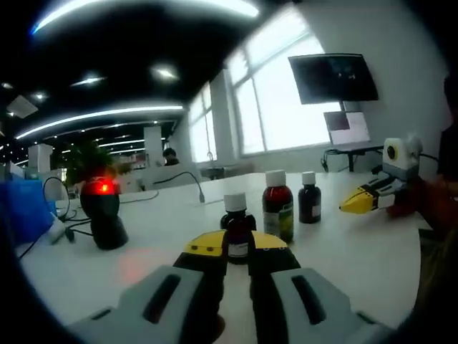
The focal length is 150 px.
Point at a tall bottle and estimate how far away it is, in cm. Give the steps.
Location: (278, 204)
Opposite edges: (262, 206), (293, 206)
Size in the image = 293 - 262 = 31 px
Actual size ≈ 4.5 cm
Distance from the camera = focal length × actual size / size in the image = 150 × 4.5 / 31 = 21.8 cm
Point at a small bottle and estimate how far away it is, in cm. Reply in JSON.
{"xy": [237, 231], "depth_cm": 17.3}
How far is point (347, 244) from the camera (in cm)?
15.4
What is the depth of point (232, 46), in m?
2.26
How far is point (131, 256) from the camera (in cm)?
17.8
